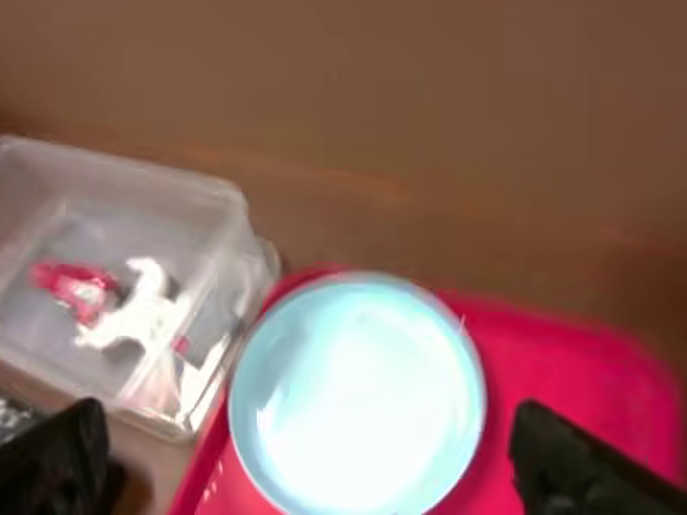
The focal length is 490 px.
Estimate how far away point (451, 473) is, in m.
0.314
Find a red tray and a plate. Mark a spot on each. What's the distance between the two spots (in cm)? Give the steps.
Red tray: pixel (580, 367), depth ≈ 34.5 cm
Plate: pixel (359, 400), depth ≈ 36.5 cm
Difference across the image ≈ 15.9 cm
Depth difference = 36.5 − 34.5 = 2.0 cm
Distance = √(difference across the image² + depth difference²) = √(15.9² + 2.0²) = 16.0 cm
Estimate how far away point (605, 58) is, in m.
0.297
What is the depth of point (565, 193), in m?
0.400
